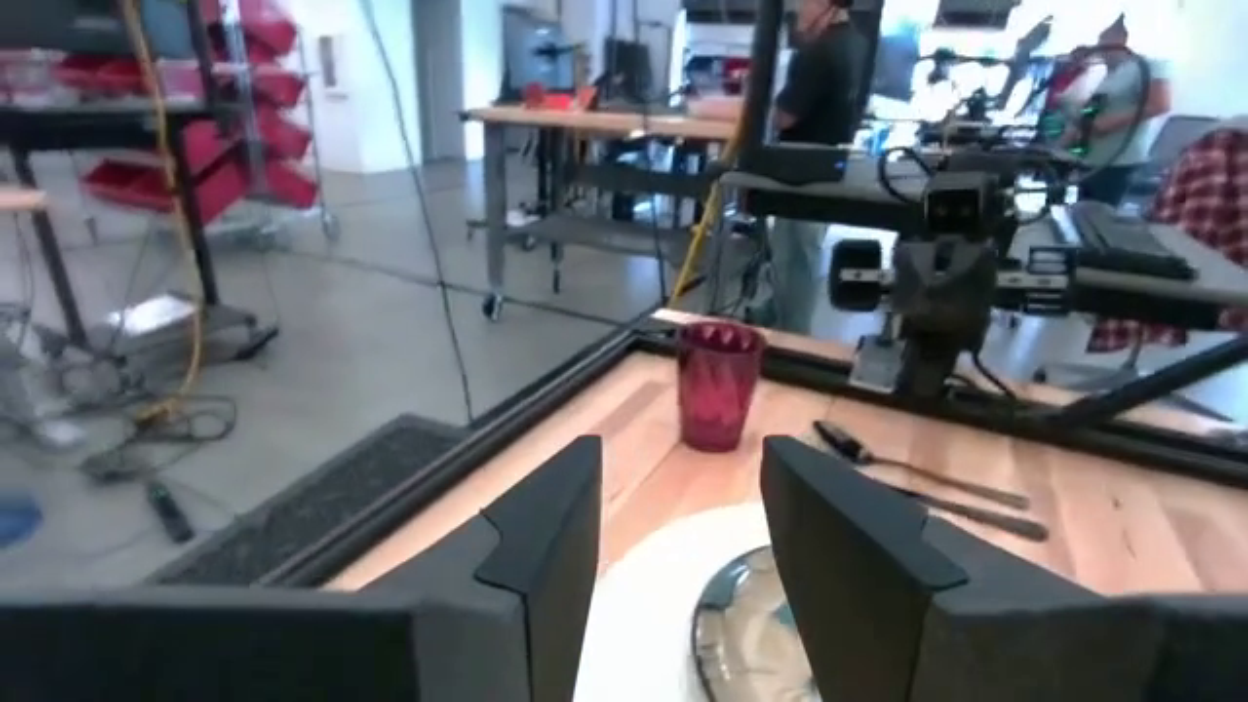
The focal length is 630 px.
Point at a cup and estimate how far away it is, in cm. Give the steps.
Location: (722, 348)
Opposite edges: (721, 322), (721, 451)
Size in pixels = 451 - 322 = 129 px
Real size ~ 13.2 cm
Depth = focal length * real size / size in pixels = 630 * 13.2 / 129 = 64.5 cm
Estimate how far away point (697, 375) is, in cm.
61.3
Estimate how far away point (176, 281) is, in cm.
309.1
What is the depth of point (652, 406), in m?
0.730
